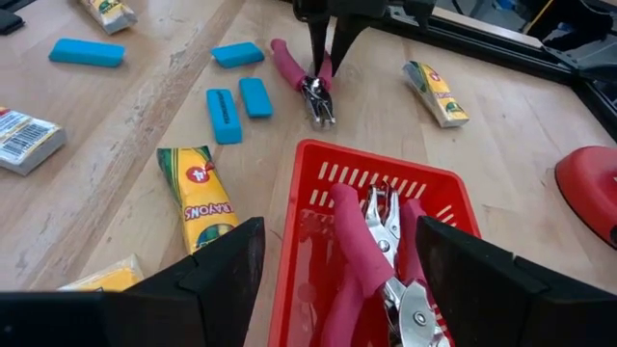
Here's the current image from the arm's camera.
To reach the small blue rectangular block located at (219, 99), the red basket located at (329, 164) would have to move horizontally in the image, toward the left.
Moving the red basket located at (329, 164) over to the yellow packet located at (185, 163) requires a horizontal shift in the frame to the left.
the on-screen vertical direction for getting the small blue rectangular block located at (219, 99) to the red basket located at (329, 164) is down
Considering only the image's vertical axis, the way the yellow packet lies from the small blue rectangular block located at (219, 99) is down.
